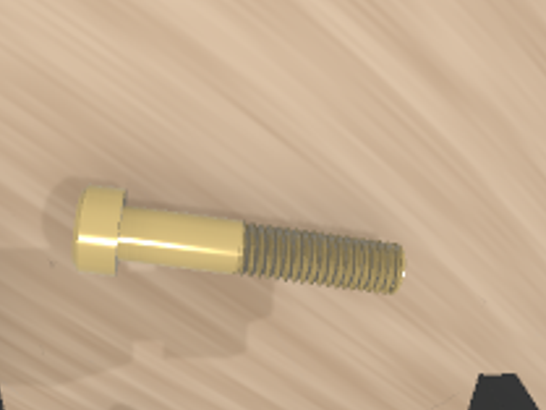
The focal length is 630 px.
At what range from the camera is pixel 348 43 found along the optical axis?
17.1 centimetres

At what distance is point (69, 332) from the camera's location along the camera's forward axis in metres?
0.197

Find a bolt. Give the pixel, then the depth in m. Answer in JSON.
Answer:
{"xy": [225, 246], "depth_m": 0.169}

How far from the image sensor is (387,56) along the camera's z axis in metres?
0.174

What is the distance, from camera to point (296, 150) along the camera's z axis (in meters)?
0.182

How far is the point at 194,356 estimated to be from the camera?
0.675ft
